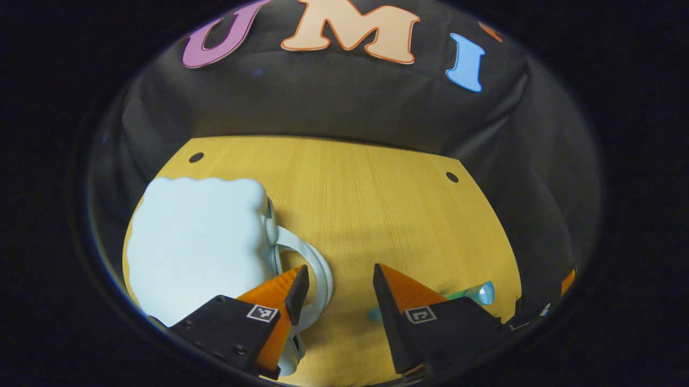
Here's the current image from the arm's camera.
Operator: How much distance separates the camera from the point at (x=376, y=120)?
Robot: Looks like 18.1 in.
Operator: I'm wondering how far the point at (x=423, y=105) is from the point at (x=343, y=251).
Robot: The distance is about 19.7 in.
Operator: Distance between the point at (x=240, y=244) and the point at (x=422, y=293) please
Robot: ~6.1 in
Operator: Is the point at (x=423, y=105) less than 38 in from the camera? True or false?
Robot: true
